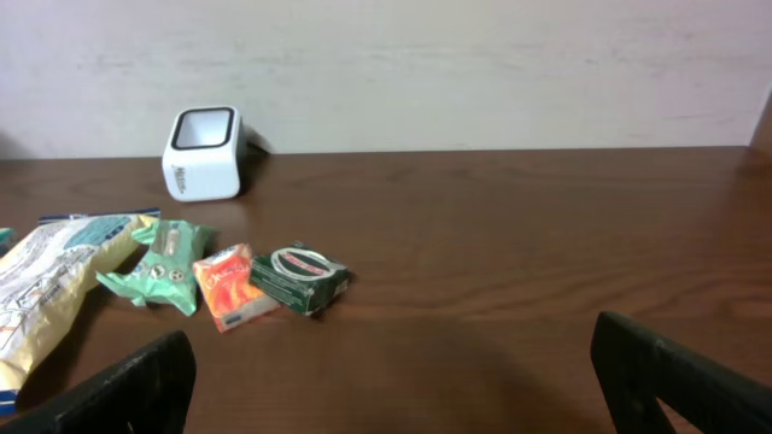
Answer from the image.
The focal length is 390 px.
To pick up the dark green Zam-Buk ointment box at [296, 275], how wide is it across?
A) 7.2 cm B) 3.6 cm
A
